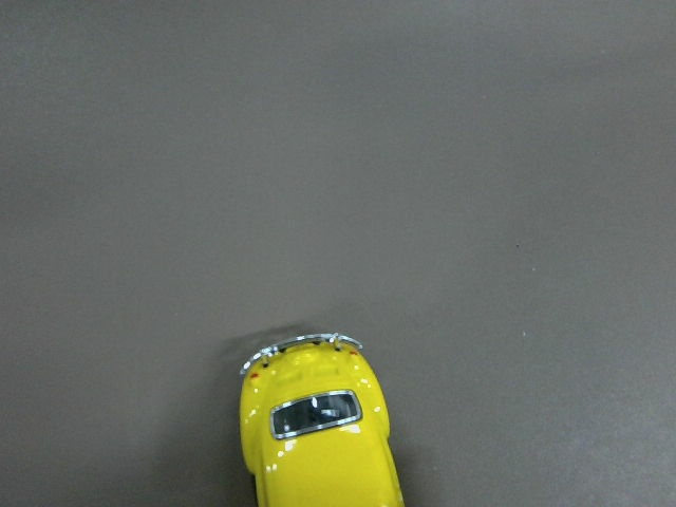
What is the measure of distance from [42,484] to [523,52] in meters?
0.268

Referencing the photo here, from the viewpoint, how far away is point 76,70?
20.8cm

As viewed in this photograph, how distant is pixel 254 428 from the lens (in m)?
0.148

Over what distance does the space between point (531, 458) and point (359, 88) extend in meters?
0.169

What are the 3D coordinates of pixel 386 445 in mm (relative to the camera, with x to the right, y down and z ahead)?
(14, 58, 147)

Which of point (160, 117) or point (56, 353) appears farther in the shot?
point (160, 117)

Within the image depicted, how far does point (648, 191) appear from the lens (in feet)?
0.726

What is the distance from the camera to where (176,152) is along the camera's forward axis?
203 mm

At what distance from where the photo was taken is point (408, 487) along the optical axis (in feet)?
0.577

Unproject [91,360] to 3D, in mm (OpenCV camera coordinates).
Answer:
(-91, 40, 179)

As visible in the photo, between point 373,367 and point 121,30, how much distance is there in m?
0.182

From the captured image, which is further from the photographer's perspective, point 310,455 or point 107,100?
point 107,100

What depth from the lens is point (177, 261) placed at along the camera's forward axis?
192mm

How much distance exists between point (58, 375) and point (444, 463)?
0.145 m

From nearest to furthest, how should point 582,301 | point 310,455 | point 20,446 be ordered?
point 310,455 → point 20,446 → point 582,301

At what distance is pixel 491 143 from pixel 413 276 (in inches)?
2.88

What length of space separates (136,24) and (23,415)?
6.59 inches

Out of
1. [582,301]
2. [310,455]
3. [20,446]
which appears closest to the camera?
[310,455]

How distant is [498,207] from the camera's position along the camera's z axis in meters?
0.212

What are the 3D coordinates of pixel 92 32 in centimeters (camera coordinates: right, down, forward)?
(-10.8, -9.7, 21.4)

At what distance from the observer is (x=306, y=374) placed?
0.153 m

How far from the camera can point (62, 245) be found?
189mm
